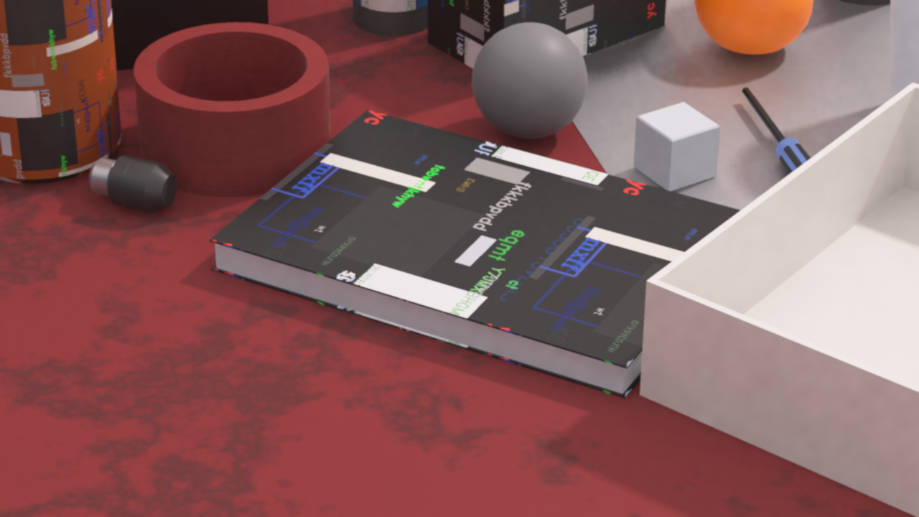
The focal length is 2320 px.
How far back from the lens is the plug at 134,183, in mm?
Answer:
approximately 1117 mm
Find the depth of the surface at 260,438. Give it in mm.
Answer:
approximately 976 mm
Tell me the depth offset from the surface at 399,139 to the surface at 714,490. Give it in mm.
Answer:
approximately -212 mm
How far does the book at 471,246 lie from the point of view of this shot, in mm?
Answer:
approximately 1074 mm
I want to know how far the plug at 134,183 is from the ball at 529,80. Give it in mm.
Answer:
approximately 203 mm
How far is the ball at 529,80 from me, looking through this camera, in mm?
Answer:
approximately 1157 mm
